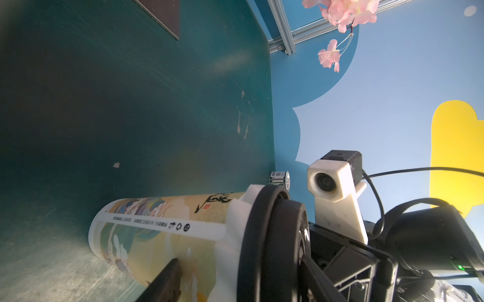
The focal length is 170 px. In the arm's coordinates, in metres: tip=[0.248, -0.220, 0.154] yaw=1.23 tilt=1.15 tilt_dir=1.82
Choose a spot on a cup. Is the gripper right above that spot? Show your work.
Cup: at (156, 235)
Going straight down, the gripper lands at: (107, 217)
Offset right in the image ~ -0.018 m (measured in the arm's xy plane; from this camera angle, the point appears right of the landing spot)
Offset up in the image ~ 0.005 m (measured in the arm's xy plane; from this camera angle, the point appears below the landing spot)
Image right, in the arm's axes = (cos(yaw), sin(yaw)) = (cos(1.23), sin(1.23)) = (0.334, 0.942)
Image up, in the arm's axes = (-sin(yaw), cos(yaw)) = (-0.942, 0.334)
Move = offset right * image right + offset up * image up = -0.018 * (0.334, 0.942) + 0.005 * (-0.942, 0.334) = (-0.011, -0.015) m
Goal = tip + move = (0.248, -0.220) + (-0.011, -0.015) = (0.237, -0.235) m
Distance to move = sqrt((-0.011)**2 + (-0.015)**2) = 0.019 m
Lined up (within 0.02 m)? 0.019 < 0.02, so yes
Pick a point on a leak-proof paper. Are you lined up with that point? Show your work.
Leak-proof paper: at (236, 212)
Going straight down, the gripper lands at: (107, 217)
Offset right in the image ~ -0.010 m (measured in the arm's xy plane; from this camera angle, the point appears right of the landing spot)
Offset up in the image ~ 0.023 m
Image right, in the arm's axes = (cos(yaw), sin(yaw)) = (cos(1.23), sin(1.23)) = (0.334, 0.942)
Image up, in the arm's axes = (-sin(yaw), cos(yaw)) = (-0.942, 0.334)
Move = offset right * image right + offset up * image up = -0.010 * (0.334, 0.942) + 0.023 * (-0.942, 0.334) = (-0.025, -0.002) m
Goal = tip + move = (0.248, -0.220) + (-0.025, -0.002) = (0.223, -0.222) m
Distance to move = sqrt((-0.025)**2 + (-0.002)**2) = 0.025 m
Lined up (within 0.02 m)? 0.025 >= 0.02, so no
